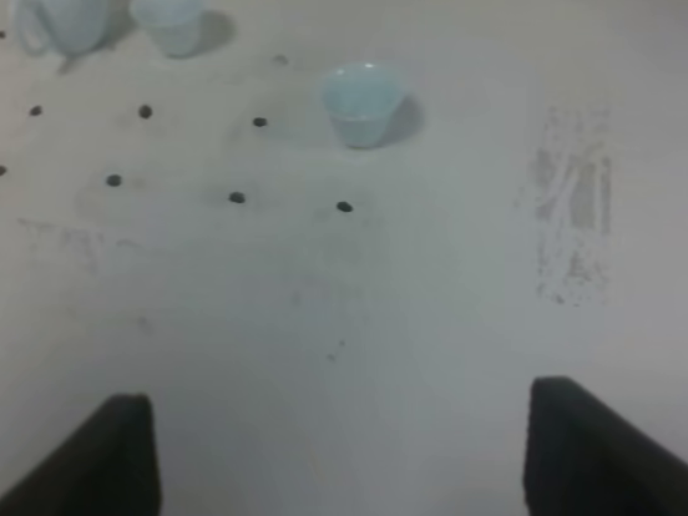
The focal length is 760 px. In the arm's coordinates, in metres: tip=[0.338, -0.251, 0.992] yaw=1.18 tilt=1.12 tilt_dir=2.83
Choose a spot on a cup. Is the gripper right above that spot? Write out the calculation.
Cup: at (362, 92)
Spot straight below the gripper: below the image
Gap right in the image ≈ 0.014 m
Gap up in the image ≈ 0.357 m
Image right, in the arm's axes = (cos(yaw), sin(yaw)) = (cos(1.18), sin(1.18)) = (0.381, 0.925)
Image up, in the arm's axes = (-sin(yaw), cos(yaw)) = (-0.925, 0.381)
Move = gap right × image right + gap up × image up = 0.014 × (0.381, 0.925) + 0.357 × (-0.925, 0.381) = (-0.325, 0.149) m
New position = tip + move = (0.338, -0.251) + (-0.325, 0.149) = (0.013, -0.102) m
Distance to move = √((-0.325)² + 0.149²) = 0.358 m
Lined up (within 0.02 m)? 0.358 ≥ 0.02, so no
